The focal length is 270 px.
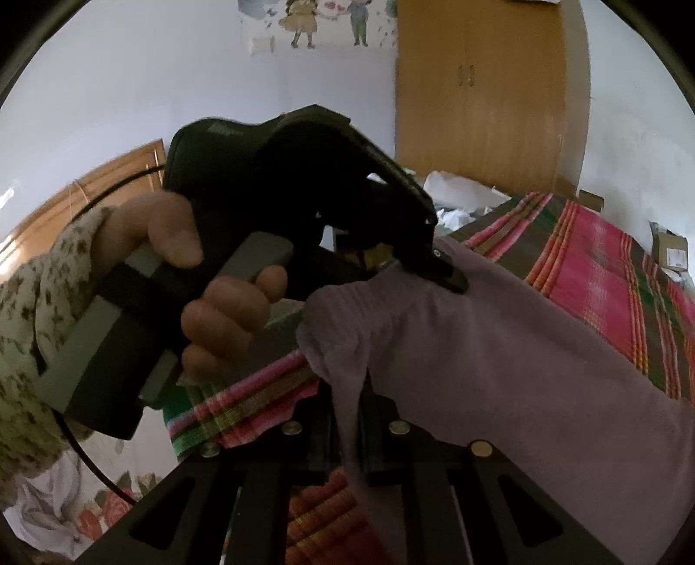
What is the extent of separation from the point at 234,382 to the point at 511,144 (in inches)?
40.75

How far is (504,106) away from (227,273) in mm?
1046

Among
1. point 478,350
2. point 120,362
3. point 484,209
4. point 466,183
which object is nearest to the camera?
point 120,362

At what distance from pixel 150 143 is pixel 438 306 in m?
0.952

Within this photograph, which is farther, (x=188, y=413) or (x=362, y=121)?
(x=362, y=121)

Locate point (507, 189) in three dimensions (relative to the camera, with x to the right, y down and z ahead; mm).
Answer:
(599, -426, 784)

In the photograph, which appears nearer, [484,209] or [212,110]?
[484,209]

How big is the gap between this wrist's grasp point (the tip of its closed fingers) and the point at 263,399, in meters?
0.049

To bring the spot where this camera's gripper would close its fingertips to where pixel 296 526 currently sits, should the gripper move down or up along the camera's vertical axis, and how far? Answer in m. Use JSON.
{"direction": "down", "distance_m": 0.058}

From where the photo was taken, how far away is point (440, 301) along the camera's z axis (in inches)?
5.99

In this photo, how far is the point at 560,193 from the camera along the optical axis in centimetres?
67.2

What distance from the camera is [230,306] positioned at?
0.076 metres

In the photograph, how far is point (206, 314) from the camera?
7.4 cm

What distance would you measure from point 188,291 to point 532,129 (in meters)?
1.018

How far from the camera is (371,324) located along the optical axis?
12.8 cm

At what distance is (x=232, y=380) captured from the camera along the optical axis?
5.67 inches

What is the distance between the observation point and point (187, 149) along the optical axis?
72 millimetres

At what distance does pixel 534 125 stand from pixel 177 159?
1.000m

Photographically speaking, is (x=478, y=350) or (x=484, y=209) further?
(x=484, y=209)

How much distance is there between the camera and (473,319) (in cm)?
15.0

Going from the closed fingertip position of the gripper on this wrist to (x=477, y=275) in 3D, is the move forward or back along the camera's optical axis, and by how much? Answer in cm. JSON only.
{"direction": "forward", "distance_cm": 3.6}

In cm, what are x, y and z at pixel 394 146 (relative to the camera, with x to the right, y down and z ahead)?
(25.3, -81.4, 118.5)

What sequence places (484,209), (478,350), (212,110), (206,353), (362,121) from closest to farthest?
(206,353), (478,350), (484,209), (212,110), (362,121)

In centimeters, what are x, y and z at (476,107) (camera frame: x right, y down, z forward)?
(49.1, -73.9, 70.4)

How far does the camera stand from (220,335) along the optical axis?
7.5cm

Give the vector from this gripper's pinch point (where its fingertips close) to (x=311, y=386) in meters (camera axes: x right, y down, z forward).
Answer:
(-0.019, 0.008, 0.012)

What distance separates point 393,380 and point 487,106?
1.051 meters
